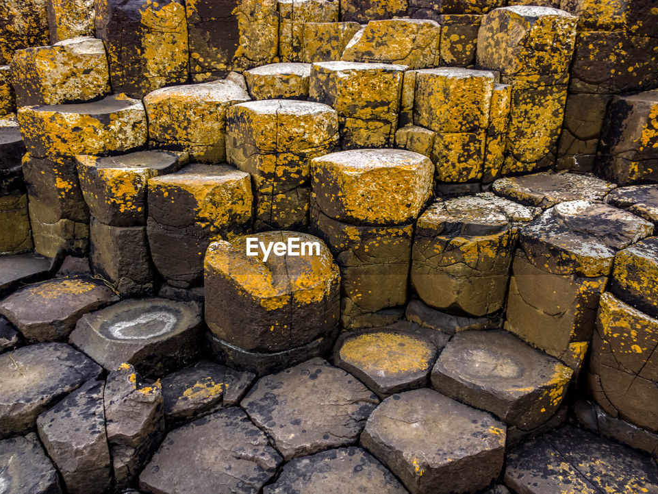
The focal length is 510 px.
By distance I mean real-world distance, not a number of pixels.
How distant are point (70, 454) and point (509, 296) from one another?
3.05 meters

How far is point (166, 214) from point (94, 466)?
1717mm

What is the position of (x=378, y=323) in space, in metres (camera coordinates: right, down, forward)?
(0.40, 0.61, 4.12)

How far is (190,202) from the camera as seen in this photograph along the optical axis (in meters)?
3.78

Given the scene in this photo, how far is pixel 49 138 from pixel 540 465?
13.8ft

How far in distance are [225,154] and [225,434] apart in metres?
2.23

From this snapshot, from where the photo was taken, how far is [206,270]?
147 inches

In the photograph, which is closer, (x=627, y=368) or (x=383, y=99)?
(x=627, y=368)

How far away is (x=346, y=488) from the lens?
3015 mm

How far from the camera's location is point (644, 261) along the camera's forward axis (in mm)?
3037

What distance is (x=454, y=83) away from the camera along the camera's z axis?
149 inches

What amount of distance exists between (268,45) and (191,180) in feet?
5.63

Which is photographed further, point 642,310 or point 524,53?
point 524,53

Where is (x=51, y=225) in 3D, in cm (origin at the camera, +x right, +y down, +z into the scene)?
(-233, -18, 449)

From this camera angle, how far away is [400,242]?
3853 millimetres

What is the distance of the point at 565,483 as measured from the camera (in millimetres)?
3019

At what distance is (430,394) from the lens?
11.3ft

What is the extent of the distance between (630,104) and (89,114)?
13.6 feet

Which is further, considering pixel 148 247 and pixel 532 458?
pixel 148 247

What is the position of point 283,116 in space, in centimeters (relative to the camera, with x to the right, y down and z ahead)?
(-32, -95, 377)

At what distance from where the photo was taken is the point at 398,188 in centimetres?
363
